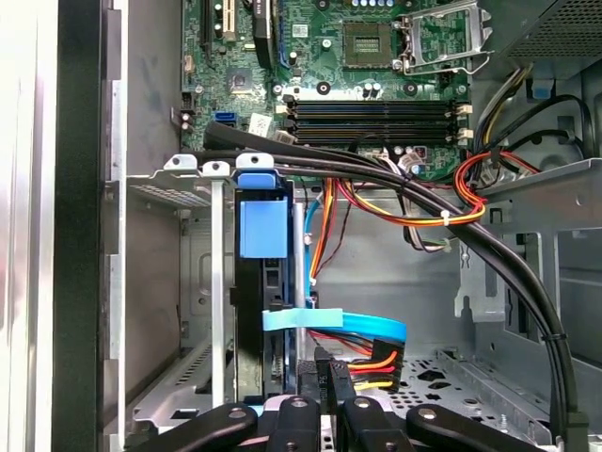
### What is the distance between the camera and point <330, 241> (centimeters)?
33.0

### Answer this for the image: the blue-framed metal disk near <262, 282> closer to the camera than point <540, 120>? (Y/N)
Y.

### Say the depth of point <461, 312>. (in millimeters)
270

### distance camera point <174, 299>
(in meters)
0.300

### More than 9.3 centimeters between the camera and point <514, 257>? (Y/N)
Y.

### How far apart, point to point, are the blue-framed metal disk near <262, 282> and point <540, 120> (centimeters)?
30.2

